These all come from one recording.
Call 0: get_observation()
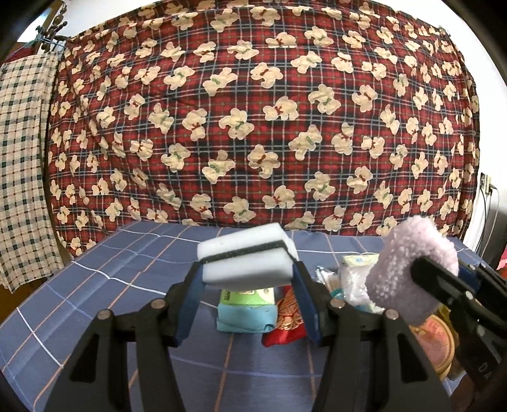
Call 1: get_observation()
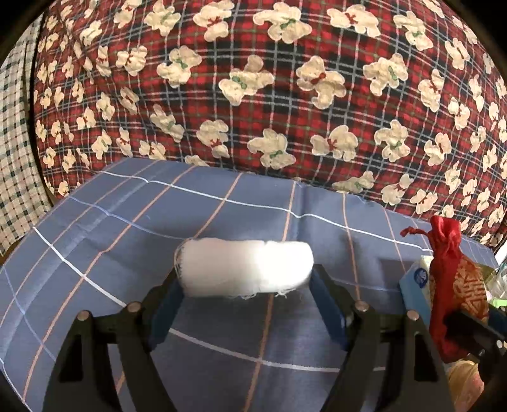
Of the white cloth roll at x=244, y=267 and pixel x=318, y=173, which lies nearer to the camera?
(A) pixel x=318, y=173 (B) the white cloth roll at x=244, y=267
(B)
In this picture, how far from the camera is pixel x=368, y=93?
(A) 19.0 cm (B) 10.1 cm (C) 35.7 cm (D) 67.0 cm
(A)
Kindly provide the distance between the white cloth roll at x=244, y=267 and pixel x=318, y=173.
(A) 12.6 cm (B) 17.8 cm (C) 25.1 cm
(C)
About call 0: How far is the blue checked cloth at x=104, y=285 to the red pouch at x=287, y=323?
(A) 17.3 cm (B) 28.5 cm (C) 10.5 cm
(B)
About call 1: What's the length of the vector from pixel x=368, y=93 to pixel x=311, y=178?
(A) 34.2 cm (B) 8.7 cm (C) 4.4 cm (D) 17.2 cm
(D)
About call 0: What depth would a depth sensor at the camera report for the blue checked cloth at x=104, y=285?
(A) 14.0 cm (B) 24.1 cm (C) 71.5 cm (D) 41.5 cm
(B)
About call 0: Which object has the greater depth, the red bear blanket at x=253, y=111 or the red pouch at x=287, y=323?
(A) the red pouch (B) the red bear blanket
(B)
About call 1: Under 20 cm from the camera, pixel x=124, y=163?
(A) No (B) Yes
(A)
